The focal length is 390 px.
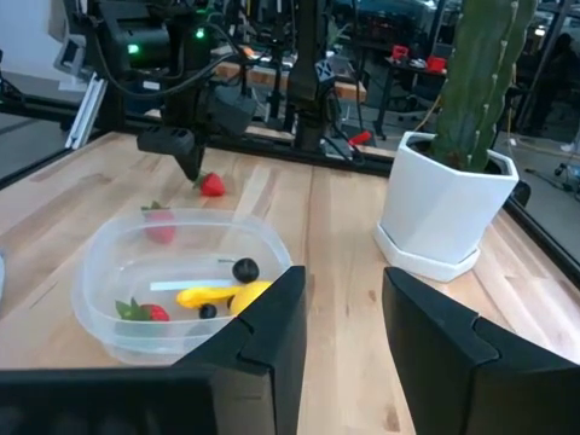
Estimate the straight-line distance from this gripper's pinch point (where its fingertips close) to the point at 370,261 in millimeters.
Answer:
370

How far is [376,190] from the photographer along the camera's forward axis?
0.66 m

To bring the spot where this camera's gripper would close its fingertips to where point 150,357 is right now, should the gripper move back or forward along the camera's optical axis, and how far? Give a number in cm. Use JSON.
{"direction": "forward", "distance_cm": 18.3}

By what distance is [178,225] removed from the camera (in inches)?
16.05

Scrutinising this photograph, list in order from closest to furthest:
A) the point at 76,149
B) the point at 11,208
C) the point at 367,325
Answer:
the point at 367,325, the point at 11,208, the point at 76,149

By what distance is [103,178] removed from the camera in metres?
0.56

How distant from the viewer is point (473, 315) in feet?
0.25

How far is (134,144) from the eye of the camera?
2.272 feet

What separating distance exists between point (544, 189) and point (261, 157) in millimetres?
3625

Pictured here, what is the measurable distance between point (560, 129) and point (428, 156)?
4.88 meters

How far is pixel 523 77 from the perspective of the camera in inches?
168.88

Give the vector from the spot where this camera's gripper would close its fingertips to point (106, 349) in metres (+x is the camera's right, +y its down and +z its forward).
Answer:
(-0.157, 0.083, 0.201)

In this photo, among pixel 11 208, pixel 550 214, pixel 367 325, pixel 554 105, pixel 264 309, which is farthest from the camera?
pixel 554 105

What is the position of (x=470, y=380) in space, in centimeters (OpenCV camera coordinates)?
(2.9, 2.6, 6.0)

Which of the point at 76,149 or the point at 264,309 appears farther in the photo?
the point at 76,149

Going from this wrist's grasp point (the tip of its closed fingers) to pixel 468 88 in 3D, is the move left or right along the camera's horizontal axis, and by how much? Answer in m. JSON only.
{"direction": "right", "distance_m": 0.164}

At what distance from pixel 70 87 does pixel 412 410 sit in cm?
409.5

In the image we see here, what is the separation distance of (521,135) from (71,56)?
4610 mm

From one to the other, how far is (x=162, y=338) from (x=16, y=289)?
17.5 cm

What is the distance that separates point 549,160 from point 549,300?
15.252ft

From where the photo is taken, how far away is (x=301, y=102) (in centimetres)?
67.9

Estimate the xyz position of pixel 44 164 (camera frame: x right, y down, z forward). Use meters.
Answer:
(-0.344, -0.074, 0.573)

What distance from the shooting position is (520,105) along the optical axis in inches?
171.58

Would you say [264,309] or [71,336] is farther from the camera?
[71,336]

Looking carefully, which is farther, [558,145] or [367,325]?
[558,145]

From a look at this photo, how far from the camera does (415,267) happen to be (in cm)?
45.3

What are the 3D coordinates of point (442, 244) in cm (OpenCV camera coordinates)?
(17.2, 3.0, 43.1)
